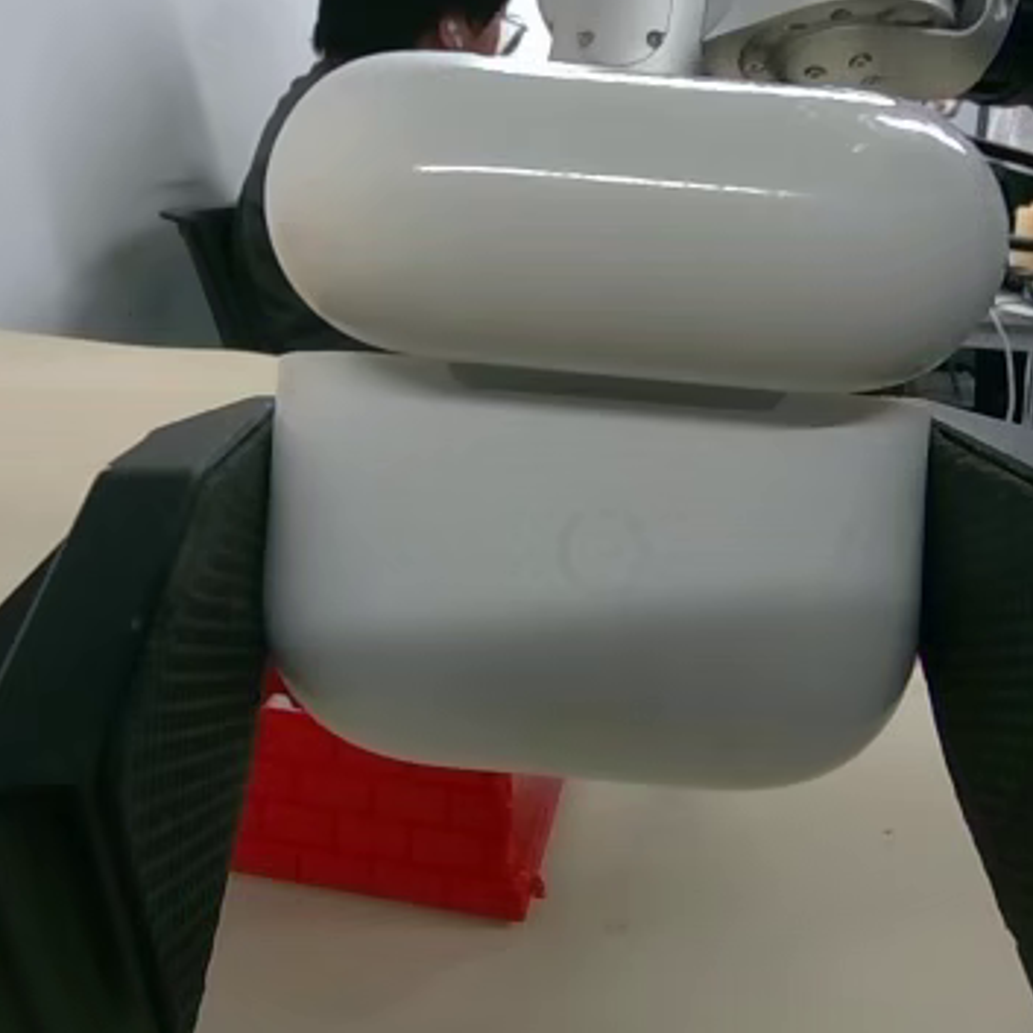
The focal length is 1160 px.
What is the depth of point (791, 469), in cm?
8.2
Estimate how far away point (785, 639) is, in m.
0.081
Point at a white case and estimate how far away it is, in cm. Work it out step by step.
Location: (592, 566)
Opposite edges: (267, 550), (921, 605)
Size in pixels = sqrt((921 - 267)**2 + (605 - 550)**2) = 656 px
Actual size ~ 4.9 cm
Distance from the camera = focal length * actual size / size in pixels = 1160 * 4.9 / 656 = 8.7 cm
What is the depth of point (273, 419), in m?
0.093
